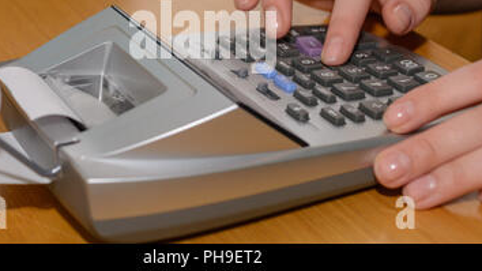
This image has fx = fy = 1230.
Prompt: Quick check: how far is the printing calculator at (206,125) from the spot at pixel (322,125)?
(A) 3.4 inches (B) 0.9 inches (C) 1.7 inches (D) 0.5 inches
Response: A

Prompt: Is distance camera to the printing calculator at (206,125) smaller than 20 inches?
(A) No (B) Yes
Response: A

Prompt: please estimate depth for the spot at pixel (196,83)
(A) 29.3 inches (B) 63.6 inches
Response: A

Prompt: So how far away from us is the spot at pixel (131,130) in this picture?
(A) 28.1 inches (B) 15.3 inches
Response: A

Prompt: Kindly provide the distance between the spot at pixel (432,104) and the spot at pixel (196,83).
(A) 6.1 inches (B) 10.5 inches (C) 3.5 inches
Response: A

